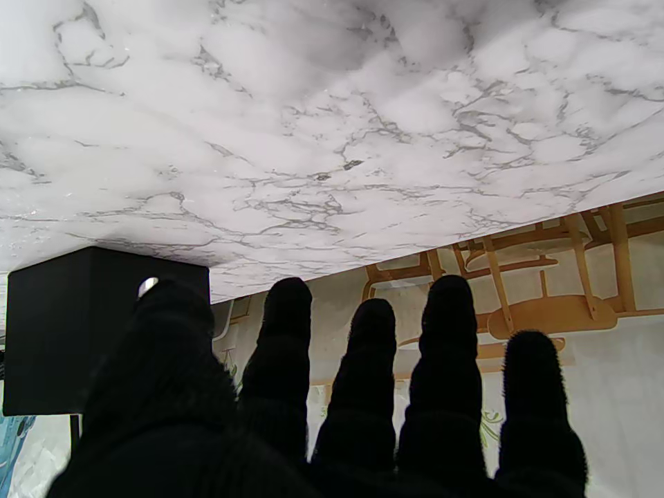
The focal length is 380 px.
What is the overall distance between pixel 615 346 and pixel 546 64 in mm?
521

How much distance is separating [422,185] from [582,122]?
0.359 ft

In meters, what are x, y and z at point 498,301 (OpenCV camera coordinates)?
(0.276, 0.087, 0.612)

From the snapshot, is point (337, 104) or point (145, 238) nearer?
point (337, 104)

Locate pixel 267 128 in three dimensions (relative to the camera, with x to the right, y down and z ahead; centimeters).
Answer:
(-3.3, -6.2, 19.8)

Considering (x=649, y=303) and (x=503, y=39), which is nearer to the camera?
(x=503, y=39)

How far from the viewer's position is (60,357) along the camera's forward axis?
345 millimetres

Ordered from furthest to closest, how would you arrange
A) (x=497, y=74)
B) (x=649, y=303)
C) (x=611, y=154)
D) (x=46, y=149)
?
(x=649, y=303) > (x=611, y=154) > (x=46, y=149) > (x=497, y=74)

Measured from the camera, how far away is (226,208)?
0.297 meters

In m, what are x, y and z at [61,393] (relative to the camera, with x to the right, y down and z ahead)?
(-0.241, 0.128, 0.338)

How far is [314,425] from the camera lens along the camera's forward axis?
2.319ft

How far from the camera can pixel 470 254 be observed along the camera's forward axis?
0.650 m

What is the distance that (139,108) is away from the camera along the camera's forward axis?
173 millimetres

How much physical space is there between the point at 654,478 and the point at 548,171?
0.470 m

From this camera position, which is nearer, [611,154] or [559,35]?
[559,35]

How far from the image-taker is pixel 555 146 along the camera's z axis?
24.7 centimetres

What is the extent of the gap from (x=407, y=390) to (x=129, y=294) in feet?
1.524

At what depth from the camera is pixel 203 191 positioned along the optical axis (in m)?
0.263

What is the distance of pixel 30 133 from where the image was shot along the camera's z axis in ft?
0.599

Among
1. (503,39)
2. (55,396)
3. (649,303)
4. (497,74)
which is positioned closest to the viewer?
(503,39)

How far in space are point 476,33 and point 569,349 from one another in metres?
0.548

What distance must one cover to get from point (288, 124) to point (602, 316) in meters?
0.568

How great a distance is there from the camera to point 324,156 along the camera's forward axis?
233mm
